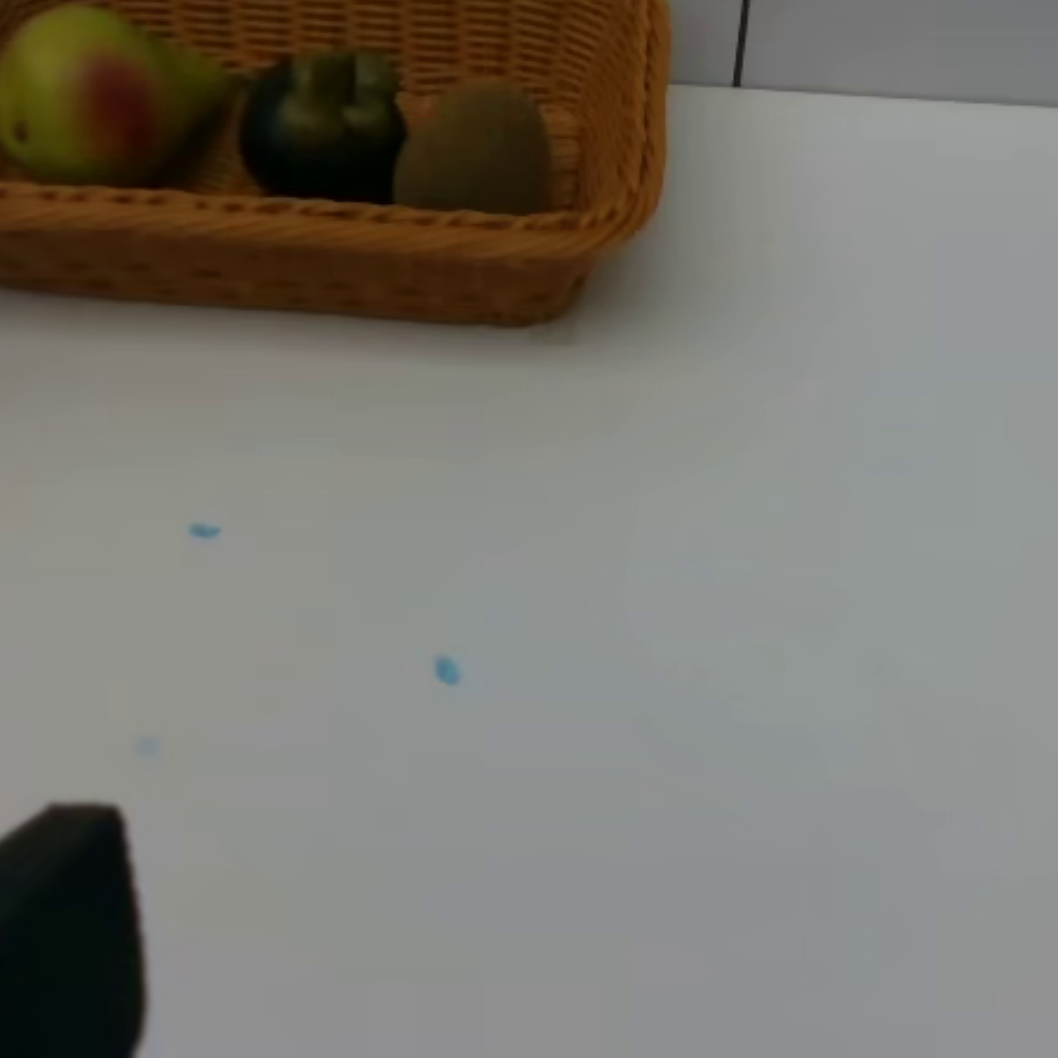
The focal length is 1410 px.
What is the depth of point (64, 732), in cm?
45.0
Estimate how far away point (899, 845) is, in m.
0.43
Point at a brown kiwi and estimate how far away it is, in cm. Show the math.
Location: (480, 153)
Endpoints: (405, 146), (548, 146)
Apparent size = 548 − 405 = 143 px
Real size ≈ 5.8 cm
Depth = focal length × real size / apparent size = 1410 × 5.8 / 143 = 57.2 cm
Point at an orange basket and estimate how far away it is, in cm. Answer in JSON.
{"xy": [570, 24], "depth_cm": 65.2}
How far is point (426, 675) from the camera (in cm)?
47.0
